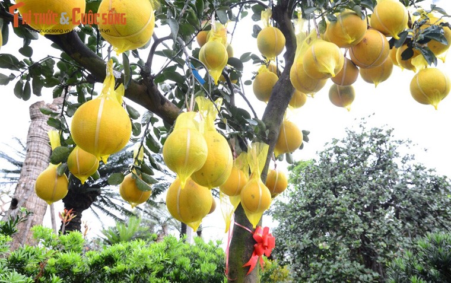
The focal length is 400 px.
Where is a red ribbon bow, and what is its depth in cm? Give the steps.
Position in the image: (260, 247)
Opposite edges: (247, 274), (268, 227)
Span in the image = sqrt((268 - 247)**2 + (274 - 227)**2) = 51 px
Physical span ~ 23.8 cm
Distance from the camera = focal length * physical span / span in the image = 400 * 23.8 / 51 = 186.7 cm
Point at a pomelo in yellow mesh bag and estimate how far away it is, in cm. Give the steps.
Position in the image: (102, 121)
Opposite edges: (95, 156), (112, 61)
Span in the image = sqrt((112 - 95)**2 + (156 - 61)**2) = 97 px
Physical span ~ 23.8 cm
Distance from the camera = focal length * physical span / span in the image = 400 * 23.8 / 97 = 98.1 cm
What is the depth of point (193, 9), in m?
1.504
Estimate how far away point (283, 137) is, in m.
1.925
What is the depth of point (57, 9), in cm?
89.1
